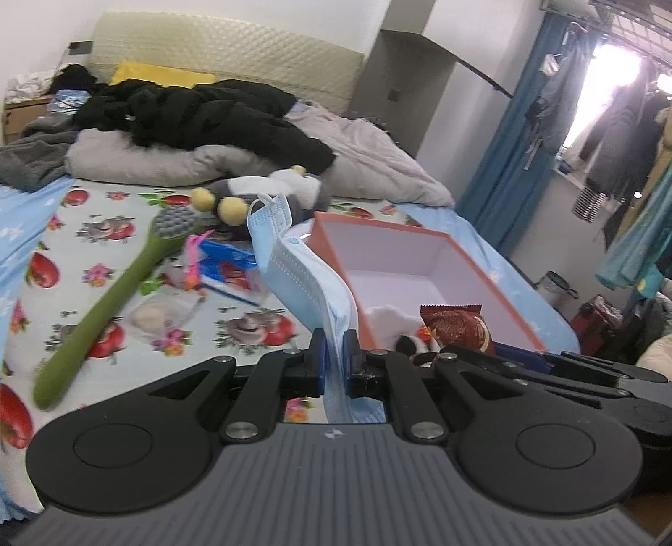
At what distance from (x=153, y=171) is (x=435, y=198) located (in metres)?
0.962

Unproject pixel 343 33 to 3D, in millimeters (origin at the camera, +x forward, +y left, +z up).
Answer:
(1765, -56, 1613)

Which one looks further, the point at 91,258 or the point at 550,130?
the point at 550,130

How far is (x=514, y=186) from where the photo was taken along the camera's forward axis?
2.128 metres

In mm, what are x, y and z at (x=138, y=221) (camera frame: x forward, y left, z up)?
(536, 392, 86)

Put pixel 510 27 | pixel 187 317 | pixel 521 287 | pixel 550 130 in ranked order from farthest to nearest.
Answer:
pixel 510 27, pixel 550 130, pixel 521 287, pixel 187 317

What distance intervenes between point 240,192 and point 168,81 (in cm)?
140.1

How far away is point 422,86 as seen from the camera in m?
1.975

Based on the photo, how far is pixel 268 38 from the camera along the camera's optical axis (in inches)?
62.04

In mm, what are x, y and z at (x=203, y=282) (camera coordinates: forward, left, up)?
(468, 208, -28)

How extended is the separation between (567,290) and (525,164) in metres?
0.964

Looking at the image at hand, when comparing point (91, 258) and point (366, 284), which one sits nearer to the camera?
point (91, 258)

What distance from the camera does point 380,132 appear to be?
144.9cm

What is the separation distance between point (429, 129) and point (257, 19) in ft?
4.559

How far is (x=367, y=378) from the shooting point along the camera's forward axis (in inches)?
3.74

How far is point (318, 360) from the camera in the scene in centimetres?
10.4

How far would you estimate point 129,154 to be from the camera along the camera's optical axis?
64.2 centimetres

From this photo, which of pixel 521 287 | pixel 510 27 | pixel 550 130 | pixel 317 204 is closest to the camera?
pixel 317 204

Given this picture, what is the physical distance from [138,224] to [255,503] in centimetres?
63.0

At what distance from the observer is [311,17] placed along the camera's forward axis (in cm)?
161.8

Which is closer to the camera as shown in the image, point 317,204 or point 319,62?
point 317,204

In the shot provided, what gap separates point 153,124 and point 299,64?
58.05 inches

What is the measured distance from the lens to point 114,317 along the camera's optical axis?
35.9 centimetres
